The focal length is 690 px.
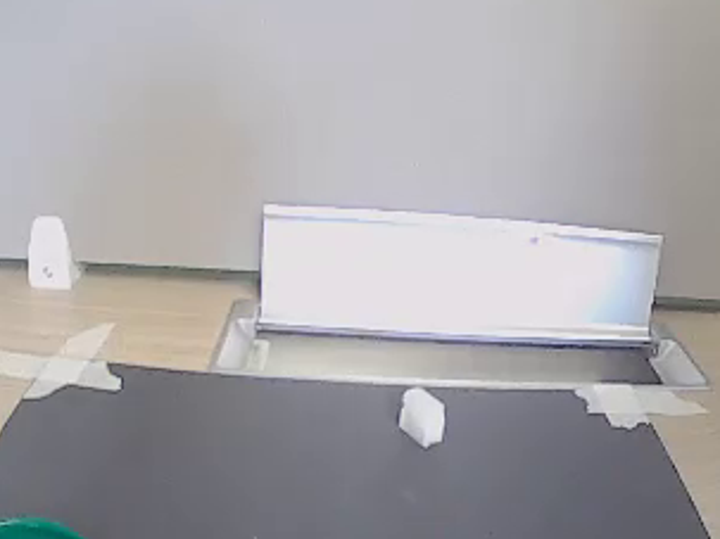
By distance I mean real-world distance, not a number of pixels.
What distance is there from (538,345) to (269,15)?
0.32 m

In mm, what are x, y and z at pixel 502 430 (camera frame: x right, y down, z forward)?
(81, 92, 373)

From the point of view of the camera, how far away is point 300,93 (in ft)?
1.56

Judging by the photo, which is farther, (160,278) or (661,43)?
(160,278)

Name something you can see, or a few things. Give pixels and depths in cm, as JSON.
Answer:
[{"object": "cover", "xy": [421, 416], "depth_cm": 36.1}]

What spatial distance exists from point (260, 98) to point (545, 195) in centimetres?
22.6

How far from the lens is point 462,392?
0.41 metres

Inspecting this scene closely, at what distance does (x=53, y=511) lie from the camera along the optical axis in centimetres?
27.5

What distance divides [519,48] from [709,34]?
17.4 cm

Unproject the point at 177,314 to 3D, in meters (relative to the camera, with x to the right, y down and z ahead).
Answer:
(-0.136, 0.033, 0.488)

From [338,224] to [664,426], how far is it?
27.1 centimetres

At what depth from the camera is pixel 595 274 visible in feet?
1.64

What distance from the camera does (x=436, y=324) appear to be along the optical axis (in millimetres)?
511

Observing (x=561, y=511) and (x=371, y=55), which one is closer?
(x=561, y=511)

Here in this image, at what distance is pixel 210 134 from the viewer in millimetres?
486

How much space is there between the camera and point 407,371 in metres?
0.46

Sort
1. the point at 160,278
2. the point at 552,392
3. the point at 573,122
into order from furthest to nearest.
the point at 160,278, the point at 573,122, the point at 552,392

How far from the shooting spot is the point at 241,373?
0.42 meters
